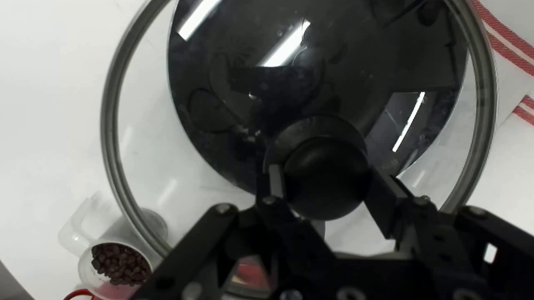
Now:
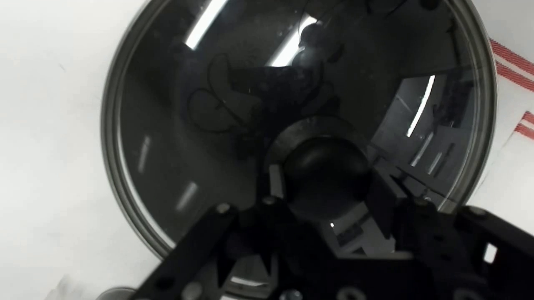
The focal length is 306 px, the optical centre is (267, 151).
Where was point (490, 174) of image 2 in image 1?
hidden
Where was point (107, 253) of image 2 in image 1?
[136, 176]
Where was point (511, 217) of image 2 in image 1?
[501, 195]
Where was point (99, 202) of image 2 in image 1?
[135, 130]
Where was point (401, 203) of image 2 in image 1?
on the gripper
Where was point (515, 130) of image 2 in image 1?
[513, 111]
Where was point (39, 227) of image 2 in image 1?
[83, 145]
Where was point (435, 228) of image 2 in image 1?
on the gripper
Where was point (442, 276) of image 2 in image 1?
on the gripper
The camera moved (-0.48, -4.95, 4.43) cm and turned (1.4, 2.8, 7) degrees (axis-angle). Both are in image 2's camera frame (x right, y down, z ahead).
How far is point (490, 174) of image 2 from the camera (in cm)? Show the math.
Same point in image 1: hidden, so can't triangulate
Estimated depth: about 35.8 cm
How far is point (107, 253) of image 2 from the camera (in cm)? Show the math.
Same point in image 1: (136, 176)
Lens distortion: small
Corrected for the turn = (136, 176) rotated by (-1.4, -2.8, -7) degrees = (122, 201)
Disparity in y = 201 - 253 = -52 px
Pixels from centre = 201 - 151 = 50 px
Depth = (focal length * move down - pixels from centre * move ahead) / disparity = (306 * (-4.95) - 50 * 4.43) / (-52) = (-1514.7 - 221.5) / (-52) = -1736.2 / (-52) = 33.4 cm
